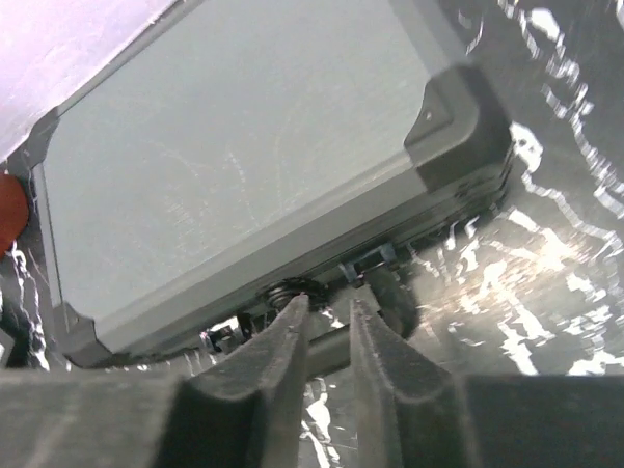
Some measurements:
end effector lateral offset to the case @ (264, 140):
Left by 1.5 in
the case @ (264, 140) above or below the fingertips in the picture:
Above
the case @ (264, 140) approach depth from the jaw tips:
4.7 in
